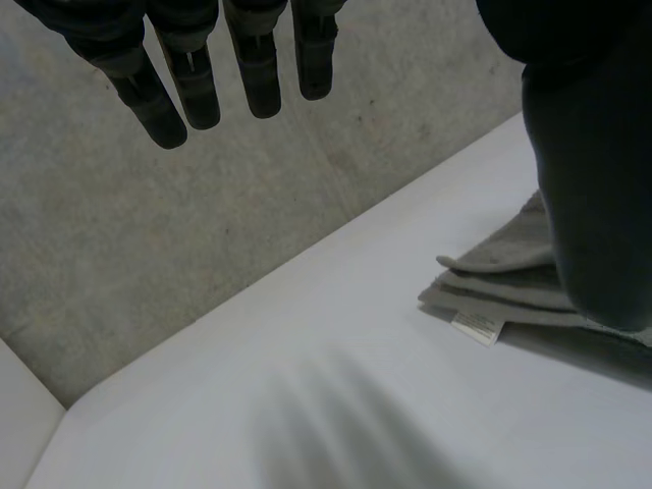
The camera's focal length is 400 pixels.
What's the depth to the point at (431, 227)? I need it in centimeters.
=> 52.5 centimeters
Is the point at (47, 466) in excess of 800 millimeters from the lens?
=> No
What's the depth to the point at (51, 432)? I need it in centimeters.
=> 54.2 centimeters
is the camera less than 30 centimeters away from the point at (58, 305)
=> No
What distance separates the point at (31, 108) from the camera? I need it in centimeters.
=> 56.0 centimeters
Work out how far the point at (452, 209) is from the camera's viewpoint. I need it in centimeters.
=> 54.3 centimeters
